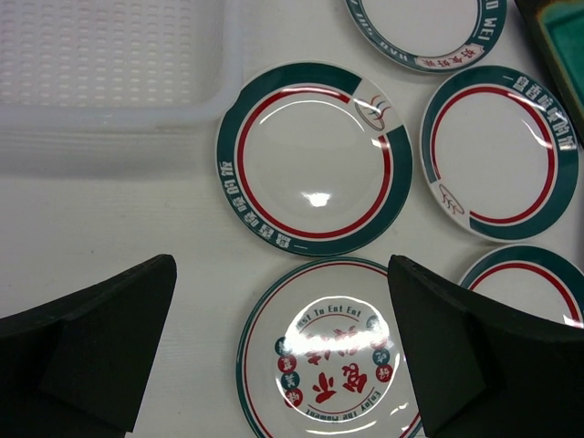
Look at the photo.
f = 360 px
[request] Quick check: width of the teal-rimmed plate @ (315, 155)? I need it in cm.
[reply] 19.7 cm.
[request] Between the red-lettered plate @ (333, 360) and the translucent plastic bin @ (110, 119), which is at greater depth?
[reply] The red-lettered plate.
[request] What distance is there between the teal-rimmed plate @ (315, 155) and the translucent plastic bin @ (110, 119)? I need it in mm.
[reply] 190 mm.
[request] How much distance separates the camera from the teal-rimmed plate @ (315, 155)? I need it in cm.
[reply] 36.0 cm.
